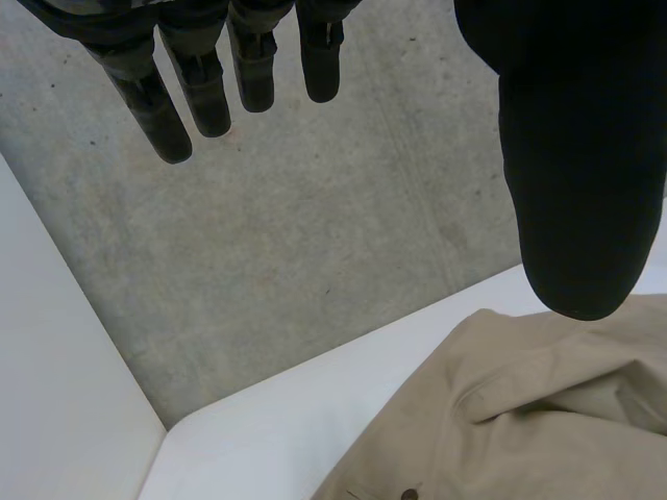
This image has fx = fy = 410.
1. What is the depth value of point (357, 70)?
The depth is 64.5 cm.
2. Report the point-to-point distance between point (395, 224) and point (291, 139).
About 22.4 cm.
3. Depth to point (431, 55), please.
Around 65.5 cm.
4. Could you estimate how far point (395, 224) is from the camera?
Approximately 70.1 cm.
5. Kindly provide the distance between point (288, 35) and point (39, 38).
~35.7 cm
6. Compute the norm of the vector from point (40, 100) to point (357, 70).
About 47.9 cm, straight-line.
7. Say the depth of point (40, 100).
The depth is 60.0 cm.
